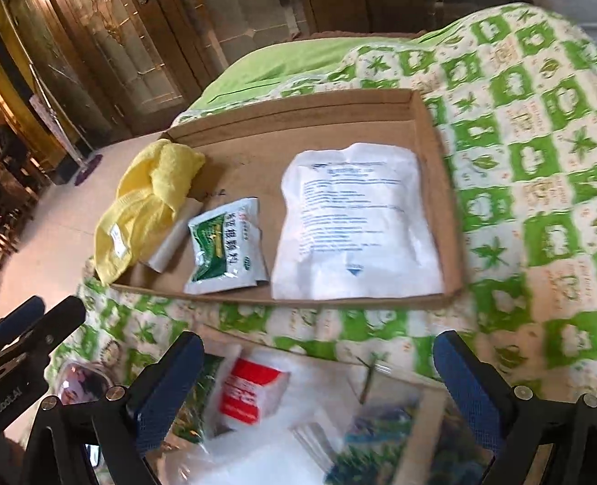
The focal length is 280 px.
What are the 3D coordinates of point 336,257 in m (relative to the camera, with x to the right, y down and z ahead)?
(0.025, 0.010, 0.187)

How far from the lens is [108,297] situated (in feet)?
0.784

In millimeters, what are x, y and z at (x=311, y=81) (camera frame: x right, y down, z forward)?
(12, -199, 307)

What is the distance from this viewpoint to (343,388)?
0.489ft

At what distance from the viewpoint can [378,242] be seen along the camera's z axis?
7.22 inches

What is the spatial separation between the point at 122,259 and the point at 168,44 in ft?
4.413

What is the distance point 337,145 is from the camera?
258 mm

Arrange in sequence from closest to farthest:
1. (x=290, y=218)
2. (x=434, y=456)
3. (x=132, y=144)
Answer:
(x=434, y=456), (x=290, y=218), (x=132, y=144)

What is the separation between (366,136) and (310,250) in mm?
140

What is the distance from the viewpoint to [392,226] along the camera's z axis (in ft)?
0.613

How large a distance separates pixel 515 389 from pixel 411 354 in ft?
0.344

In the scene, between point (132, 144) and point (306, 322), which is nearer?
point (306, 322)

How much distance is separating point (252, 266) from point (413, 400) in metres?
0.143

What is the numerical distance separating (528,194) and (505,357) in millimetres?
118

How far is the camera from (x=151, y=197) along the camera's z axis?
0.227 m

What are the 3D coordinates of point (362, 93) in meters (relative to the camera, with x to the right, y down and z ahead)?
(0.060, -0.148, 0.246)

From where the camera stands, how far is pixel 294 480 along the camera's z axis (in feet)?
0.341

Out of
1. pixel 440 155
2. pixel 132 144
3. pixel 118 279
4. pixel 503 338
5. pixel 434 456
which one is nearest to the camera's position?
pixel 434 456

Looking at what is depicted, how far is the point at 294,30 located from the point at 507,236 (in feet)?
3.542

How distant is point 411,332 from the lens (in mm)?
162

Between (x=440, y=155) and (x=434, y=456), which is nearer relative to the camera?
(x=434, y=456)

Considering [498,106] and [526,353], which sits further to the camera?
[498,106]

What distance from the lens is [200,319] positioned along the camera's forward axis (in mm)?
207
